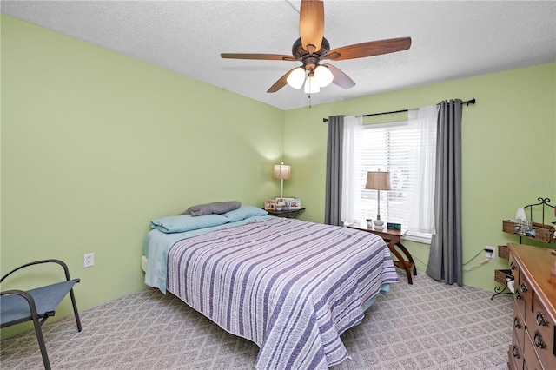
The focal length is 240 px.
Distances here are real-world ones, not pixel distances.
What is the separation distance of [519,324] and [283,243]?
1598 mm

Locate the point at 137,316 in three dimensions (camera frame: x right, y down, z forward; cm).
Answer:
(-128, 120, 219)

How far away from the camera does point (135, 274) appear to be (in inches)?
103

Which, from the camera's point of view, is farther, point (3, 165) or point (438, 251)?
point (438, 251)

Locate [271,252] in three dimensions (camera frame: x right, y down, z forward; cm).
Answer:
(-5, 55, 194)

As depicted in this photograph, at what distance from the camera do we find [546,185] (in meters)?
2.46

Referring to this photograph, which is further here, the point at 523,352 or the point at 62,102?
the point at 62,102

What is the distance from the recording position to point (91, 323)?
6.79 feet

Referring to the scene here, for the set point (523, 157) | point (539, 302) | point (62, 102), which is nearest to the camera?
point (539, 302)

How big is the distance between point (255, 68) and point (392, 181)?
7.76ft

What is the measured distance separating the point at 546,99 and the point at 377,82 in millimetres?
1635

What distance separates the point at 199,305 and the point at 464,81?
3.70m

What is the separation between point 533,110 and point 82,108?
14.6 feet

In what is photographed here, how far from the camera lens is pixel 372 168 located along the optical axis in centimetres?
356

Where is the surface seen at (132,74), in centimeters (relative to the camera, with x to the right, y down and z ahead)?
(-152, -116, 251)

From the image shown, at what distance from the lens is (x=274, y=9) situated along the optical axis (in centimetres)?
171

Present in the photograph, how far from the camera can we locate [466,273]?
288cm

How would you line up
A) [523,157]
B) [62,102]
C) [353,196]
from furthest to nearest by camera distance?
[353,196]
[523,157]
[62,102]

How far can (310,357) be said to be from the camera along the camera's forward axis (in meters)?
1.29

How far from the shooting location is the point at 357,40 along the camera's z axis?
208cm

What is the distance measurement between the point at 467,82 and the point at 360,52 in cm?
217

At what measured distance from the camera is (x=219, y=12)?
176 cm
